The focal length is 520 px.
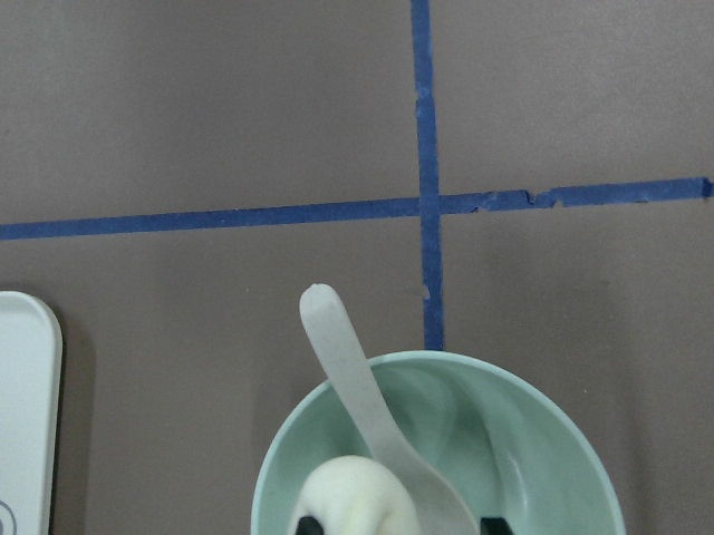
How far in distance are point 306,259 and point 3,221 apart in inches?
7.82

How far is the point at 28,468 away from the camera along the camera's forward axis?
288mm

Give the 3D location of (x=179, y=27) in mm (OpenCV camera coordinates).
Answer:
(-108, -144, 311)

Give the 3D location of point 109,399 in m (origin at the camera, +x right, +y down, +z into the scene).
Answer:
(-0.138, 0.074, 0.286)

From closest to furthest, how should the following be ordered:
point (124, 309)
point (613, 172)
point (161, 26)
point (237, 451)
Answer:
point (613, 172)
point (237, 451)
point (124, 309)
point (161, 26)

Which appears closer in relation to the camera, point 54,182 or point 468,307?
point 468,307

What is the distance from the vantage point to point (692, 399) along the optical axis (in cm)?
22.7

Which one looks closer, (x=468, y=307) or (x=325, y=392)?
(x=325, y=392)

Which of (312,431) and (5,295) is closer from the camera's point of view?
(312,431)

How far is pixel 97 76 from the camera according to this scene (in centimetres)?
31.9

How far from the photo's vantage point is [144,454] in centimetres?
27.8

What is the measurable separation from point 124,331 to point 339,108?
17.3cm

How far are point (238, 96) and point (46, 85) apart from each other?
134mm

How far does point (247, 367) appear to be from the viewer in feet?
0.89

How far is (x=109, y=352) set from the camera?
0.29 m

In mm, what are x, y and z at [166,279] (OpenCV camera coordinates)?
(-107, 8, 289)

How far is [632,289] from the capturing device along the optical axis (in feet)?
0.78

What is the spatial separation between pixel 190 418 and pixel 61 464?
3.24 inches

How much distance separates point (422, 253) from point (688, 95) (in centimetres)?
14.7

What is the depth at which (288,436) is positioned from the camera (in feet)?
0.68

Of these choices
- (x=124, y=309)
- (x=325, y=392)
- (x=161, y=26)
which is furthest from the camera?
(x=161, y=26)

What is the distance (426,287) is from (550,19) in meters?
0.15

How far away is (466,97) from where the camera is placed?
0.876ft
